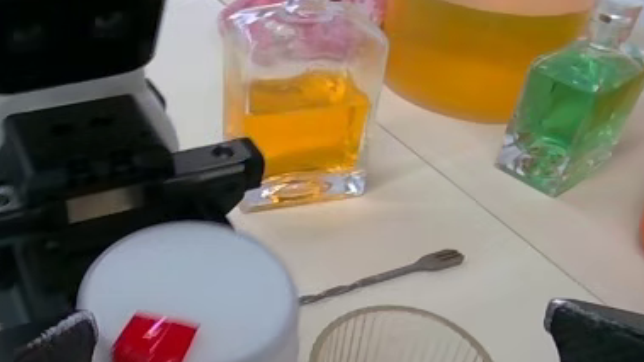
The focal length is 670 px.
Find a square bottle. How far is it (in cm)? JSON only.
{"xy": [303, 106], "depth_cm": 41.3}
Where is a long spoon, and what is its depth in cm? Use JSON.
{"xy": [384, 276], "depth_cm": 40.5}
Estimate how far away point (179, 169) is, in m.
0.176
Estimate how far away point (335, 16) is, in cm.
39.2
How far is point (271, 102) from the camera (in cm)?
41.0
